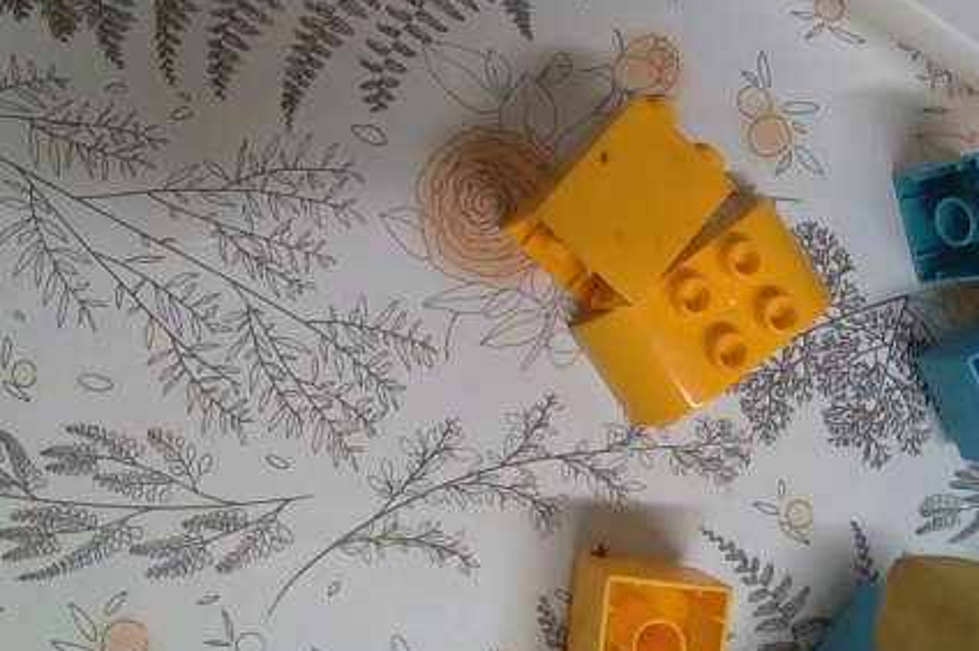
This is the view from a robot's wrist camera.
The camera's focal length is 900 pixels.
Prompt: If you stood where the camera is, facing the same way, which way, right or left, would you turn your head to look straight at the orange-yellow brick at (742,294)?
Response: right

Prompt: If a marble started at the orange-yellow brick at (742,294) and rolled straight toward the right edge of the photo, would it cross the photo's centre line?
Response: no

